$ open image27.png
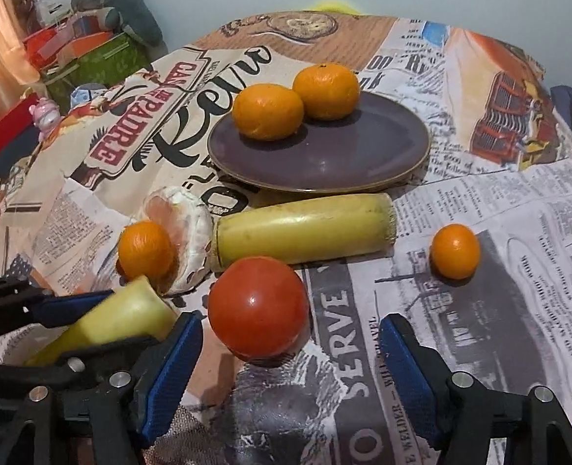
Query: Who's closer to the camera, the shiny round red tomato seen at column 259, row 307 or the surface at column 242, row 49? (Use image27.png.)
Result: The shiny round red tomato seen at column 259, row 307.
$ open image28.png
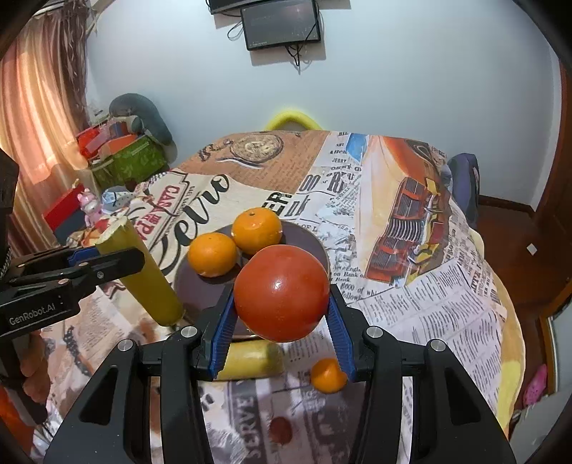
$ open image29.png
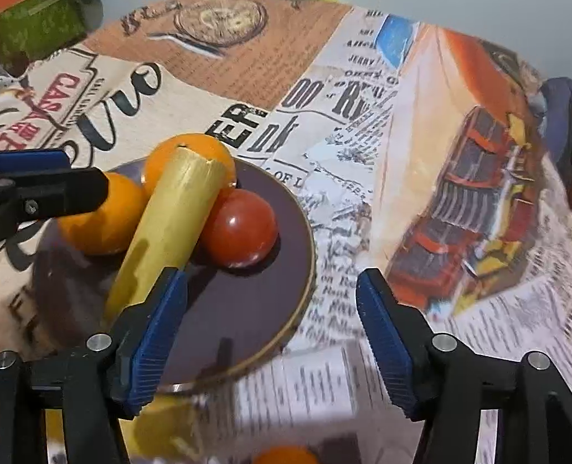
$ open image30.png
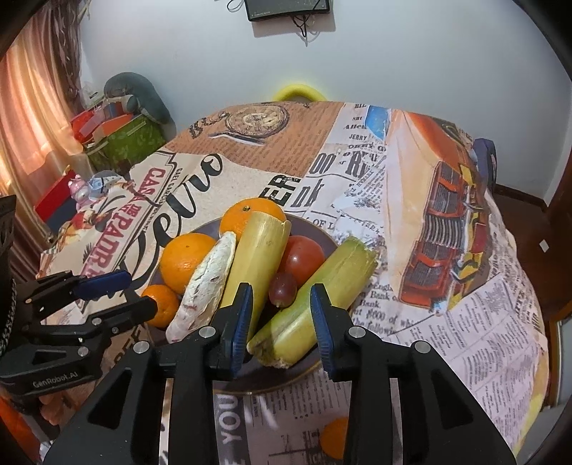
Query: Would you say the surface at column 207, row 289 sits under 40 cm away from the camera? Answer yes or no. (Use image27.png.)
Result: Yes.
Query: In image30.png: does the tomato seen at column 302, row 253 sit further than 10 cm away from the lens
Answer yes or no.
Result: Yes.
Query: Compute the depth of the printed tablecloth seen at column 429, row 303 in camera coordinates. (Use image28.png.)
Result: 20.1 cm.
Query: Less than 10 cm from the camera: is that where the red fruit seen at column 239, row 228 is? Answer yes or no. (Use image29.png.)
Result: No.
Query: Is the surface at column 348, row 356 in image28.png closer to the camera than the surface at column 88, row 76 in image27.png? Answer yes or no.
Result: Yes.
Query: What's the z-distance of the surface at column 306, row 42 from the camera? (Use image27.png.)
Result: 43.8 cm.
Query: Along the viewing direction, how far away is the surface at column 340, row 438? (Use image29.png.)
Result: 16.4 cm.
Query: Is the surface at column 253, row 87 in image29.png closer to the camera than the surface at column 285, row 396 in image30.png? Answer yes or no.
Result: No.
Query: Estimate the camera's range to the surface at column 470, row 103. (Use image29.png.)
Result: 31.1 cm.
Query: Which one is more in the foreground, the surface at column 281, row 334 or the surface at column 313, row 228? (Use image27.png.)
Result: The surface at column 281, row 334.
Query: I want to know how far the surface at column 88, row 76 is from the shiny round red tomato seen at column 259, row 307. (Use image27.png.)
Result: 150.1 cm.
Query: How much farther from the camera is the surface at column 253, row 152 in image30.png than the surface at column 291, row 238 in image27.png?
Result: 19.3 cm.
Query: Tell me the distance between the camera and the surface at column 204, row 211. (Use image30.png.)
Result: 29.0 cm.
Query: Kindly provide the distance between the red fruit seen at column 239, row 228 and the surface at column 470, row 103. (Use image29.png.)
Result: 28.6 cm.
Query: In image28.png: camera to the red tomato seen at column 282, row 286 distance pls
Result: 9.1 cm.
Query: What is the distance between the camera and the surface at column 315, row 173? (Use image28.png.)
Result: 44.0 cm.
